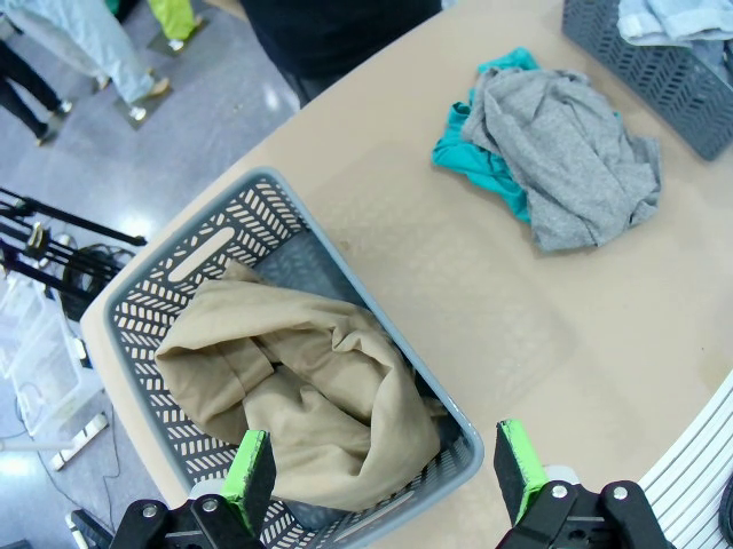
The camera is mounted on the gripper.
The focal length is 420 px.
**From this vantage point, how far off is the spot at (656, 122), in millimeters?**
403 millimeters.

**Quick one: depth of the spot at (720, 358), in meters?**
0.330 meters.

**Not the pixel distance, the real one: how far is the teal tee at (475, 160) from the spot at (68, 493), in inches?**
83.6 inches.

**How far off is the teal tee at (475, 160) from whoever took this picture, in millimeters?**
402 millimeters.

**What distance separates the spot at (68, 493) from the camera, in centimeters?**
138.8 centimeters.

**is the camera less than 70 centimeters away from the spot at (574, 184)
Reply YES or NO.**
YES.

